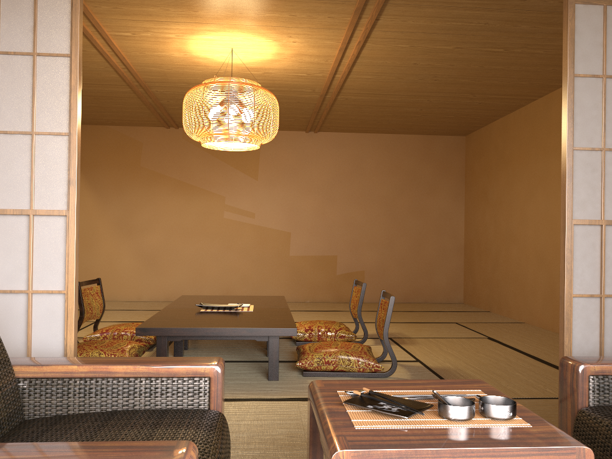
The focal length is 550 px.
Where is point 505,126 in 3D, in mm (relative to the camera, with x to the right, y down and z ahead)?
(2491, -1286, 6935)

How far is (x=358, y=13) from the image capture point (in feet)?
12.6

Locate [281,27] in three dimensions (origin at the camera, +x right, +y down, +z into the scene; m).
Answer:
(-0.18, -1.51, 4.15)

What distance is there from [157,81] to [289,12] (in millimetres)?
2231

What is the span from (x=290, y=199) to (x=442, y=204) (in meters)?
2.26

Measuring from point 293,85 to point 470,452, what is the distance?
16.5ft

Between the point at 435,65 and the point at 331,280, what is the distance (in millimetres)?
3901

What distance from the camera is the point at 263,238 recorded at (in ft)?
26.3

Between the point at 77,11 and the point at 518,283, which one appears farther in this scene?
the point at 518,283

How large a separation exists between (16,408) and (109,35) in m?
3.55

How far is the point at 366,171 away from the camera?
8.16 m

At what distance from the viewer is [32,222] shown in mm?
2048

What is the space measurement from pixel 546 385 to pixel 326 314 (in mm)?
3523

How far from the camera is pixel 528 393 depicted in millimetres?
3338

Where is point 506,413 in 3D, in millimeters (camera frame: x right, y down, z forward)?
(458, 419, 1255)

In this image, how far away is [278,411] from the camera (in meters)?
2.90

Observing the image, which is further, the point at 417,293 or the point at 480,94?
the point at 417,293

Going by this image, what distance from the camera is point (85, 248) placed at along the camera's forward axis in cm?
782

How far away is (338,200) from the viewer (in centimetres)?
812

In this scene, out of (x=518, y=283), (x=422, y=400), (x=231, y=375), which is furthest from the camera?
(x=518, y=283)

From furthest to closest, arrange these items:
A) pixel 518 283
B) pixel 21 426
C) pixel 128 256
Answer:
pixel 128 256 > pixel 518 283 > pixel 21 426

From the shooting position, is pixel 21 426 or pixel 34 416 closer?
pixel 21 426

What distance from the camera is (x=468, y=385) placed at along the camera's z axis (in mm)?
1574
